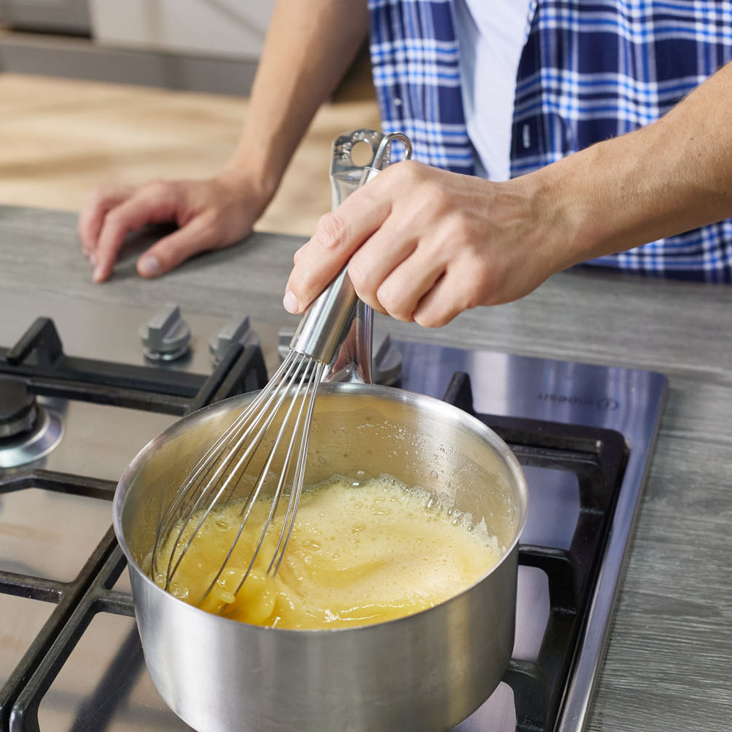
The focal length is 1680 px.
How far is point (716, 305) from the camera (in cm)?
100.0
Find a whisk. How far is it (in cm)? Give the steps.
Pixel: (277, 413)
Endpoints: (195, 604), (402, 136)
Apparent span = sqrt((402 - 195)**2 + (604 - 136)**2) = 512 px
Actual span ~ 22.9 cm
Depth = focal length * actual span / apparent span = 1680 * 22.9 / 512 = 75.1 cm
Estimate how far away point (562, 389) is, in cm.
91.2
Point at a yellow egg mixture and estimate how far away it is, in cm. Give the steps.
Pixel: (334, 558)
Endpoints: (143, 565), (495, 542)
Apparent span = sqrt((495 - 143)**2 + (565 - 542)**2) = 353 px
Actual span ~ 15.4 cm
Depth = focal length * actual span / apparent span = 1680 * 15.4 / 353 = 73.3 cm
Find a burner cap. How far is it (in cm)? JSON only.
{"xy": [4, 408], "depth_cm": 86.9}
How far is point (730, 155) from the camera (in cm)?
85.4
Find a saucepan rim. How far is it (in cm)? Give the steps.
Pixel: (329, 389)
Endpoints: (112, 517), (524, 477)
Apparent span = sqrt((524 - 112)**2 + (517 - 477)**2) = 414 px
Actual span ~ 17.6 cm
Depth = focal length * actual span / apparent span = 1680 * 17.6 / 414 = 71.4 cm
